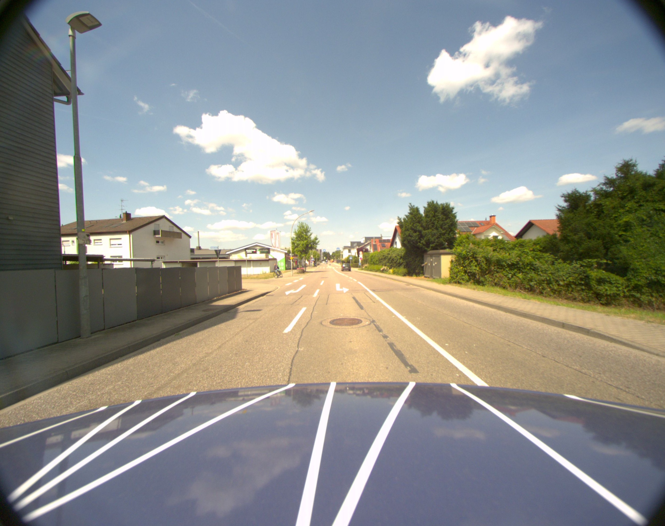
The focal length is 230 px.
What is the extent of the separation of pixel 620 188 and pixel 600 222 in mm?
2167

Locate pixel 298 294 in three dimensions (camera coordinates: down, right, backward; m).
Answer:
(1.63, -1.95, -13.04)

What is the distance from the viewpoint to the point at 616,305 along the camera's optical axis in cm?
1159

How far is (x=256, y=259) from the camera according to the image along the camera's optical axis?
120 ft

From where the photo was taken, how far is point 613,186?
13.2 m

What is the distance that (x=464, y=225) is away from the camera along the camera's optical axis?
3925 centimetres

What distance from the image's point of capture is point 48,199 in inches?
269

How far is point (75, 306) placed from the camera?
15.8 feet

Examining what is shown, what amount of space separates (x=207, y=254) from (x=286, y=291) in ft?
197

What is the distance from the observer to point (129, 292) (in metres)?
6.18

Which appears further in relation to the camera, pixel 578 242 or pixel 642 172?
pixel 642 172

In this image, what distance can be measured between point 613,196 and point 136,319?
75.1 ft

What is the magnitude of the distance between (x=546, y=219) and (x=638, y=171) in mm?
26934

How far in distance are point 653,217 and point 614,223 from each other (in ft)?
4.38

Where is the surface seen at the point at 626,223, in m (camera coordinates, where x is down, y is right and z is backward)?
(-2.17, 14.97, -11.93)

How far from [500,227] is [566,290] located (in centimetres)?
2637

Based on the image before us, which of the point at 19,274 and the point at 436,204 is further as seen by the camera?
the point at 436,204

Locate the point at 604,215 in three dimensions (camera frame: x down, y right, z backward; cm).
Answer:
(-271, 1481, -1277)

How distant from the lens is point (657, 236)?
11.7m

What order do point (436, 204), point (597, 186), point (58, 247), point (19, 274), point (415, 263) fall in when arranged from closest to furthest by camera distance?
1. point (19, 274)
2. point (58, 247)
3. point (597, 186)
4. point (436, 204)
5. point (415, 263)

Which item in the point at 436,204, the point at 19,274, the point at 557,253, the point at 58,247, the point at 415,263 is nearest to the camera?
the point at 19,274

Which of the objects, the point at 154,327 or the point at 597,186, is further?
the point at 597,186

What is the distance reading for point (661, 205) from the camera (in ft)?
38.5
